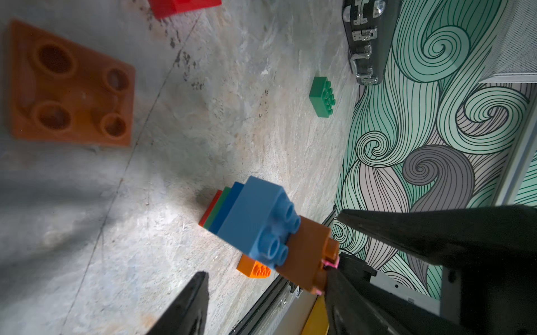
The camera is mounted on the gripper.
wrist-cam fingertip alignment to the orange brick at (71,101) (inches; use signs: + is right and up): [-2.7, +3.1]
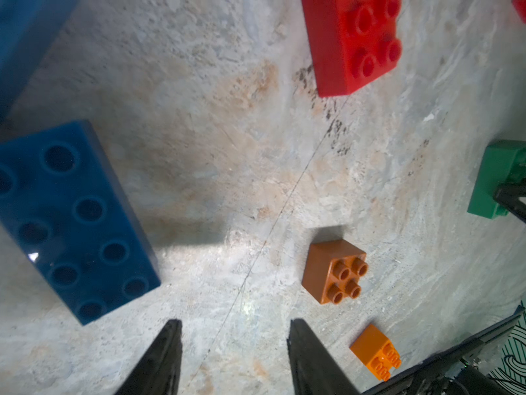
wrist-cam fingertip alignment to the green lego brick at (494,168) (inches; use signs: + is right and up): [+9.4, +0.9]
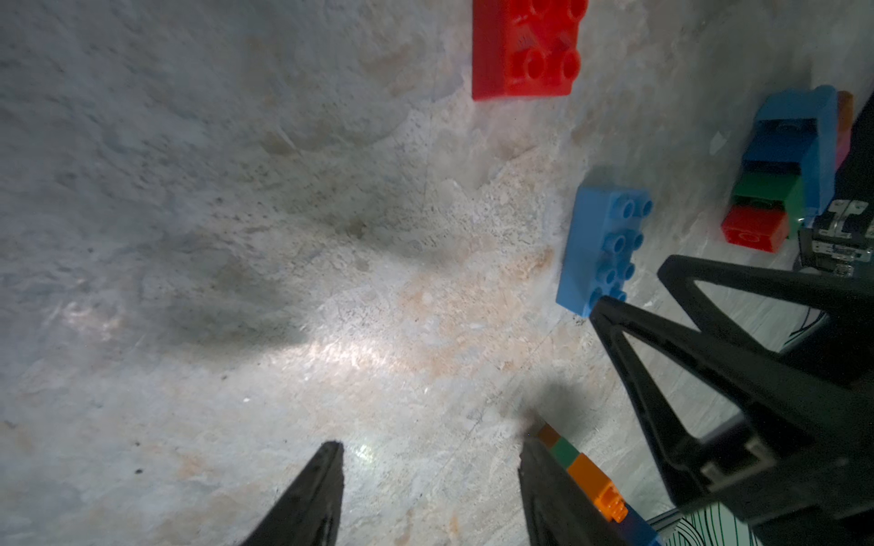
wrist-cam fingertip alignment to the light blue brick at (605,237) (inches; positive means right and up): [+3.5, +1.4]
